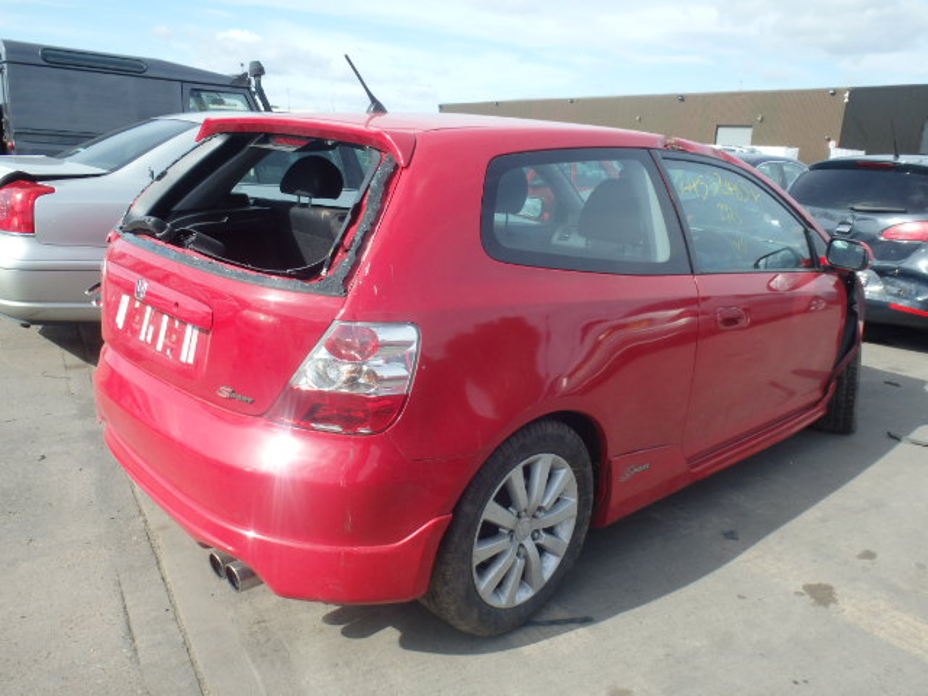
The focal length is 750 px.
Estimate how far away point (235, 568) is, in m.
1.891
